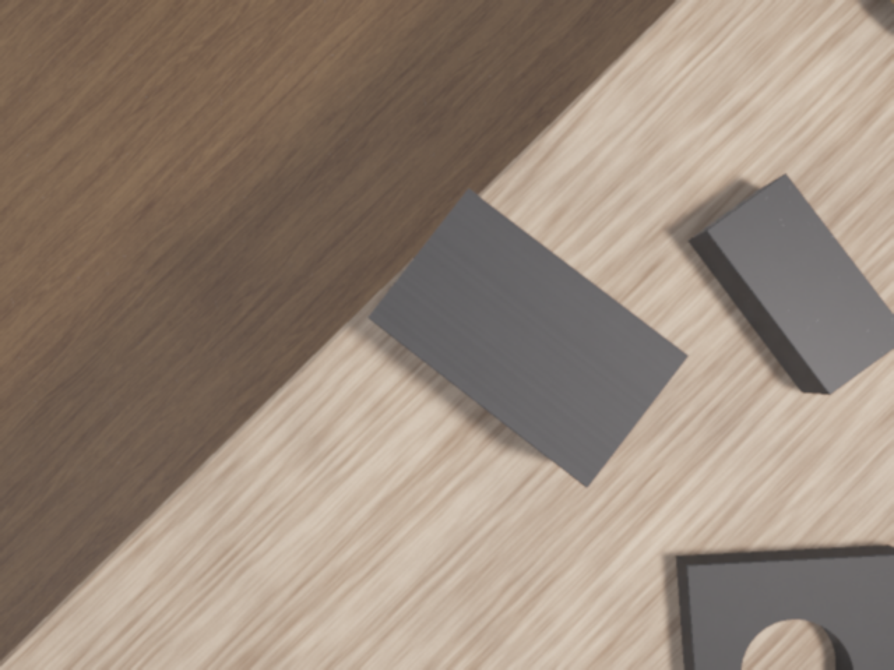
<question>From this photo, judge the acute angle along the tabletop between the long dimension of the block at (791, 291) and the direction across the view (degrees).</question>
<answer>54</answer>
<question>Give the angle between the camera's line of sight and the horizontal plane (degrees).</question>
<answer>87</answer>
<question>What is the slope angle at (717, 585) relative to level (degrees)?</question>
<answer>0</answer>
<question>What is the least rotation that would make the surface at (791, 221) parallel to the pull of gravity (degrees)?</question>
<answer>90</answer>
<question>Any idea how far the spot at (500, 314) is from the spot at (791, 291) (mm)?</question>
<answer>124</answer>
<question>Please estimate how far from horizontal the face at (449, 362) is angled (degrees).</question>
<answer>0</answer>
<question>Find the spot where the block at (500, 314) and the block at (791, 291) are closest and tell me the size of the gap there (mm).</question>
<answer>45</answer>
